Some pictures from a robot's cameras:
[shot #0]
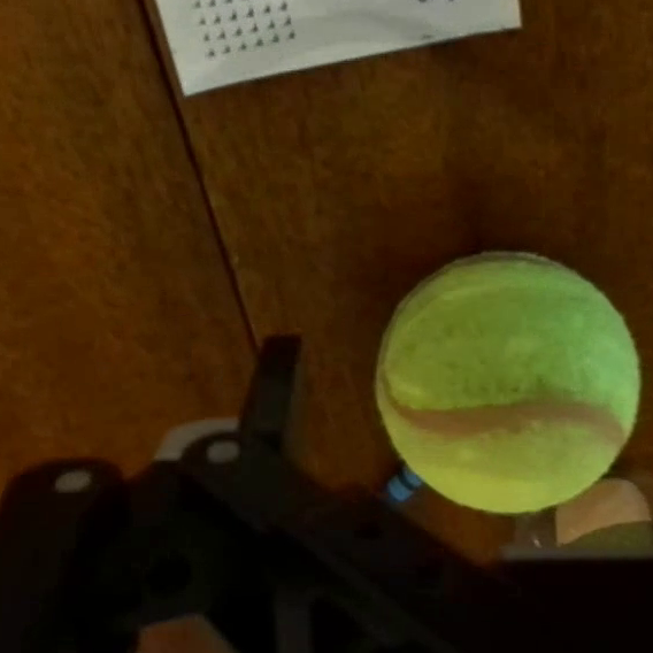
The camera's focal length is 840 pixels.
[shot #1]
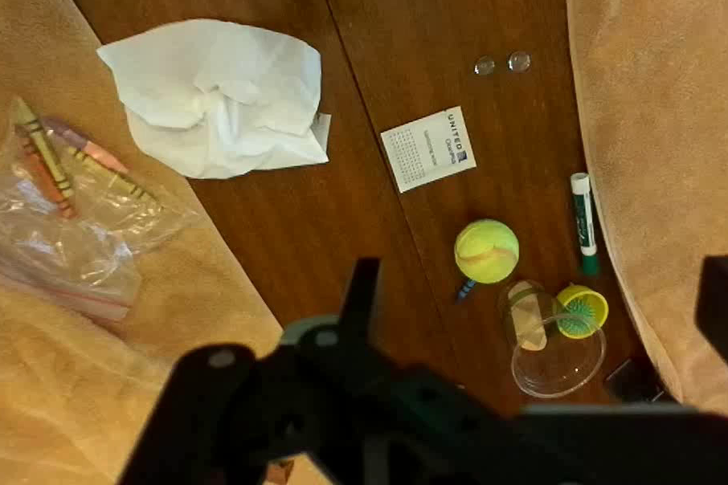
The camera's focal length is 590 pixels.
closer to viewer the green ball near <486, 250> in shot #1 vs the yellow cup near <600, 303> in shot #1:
The green ball
